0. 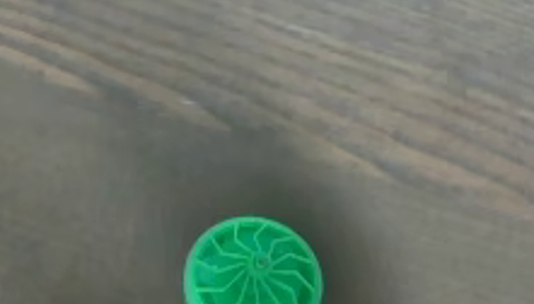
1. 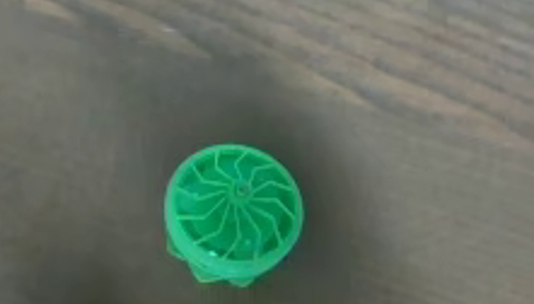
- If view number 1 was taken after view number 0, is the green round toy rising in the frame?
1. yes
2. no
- 1. yes
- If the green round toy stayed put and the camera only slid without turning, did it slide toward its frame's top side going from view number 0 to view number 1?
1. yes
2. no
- 2. no
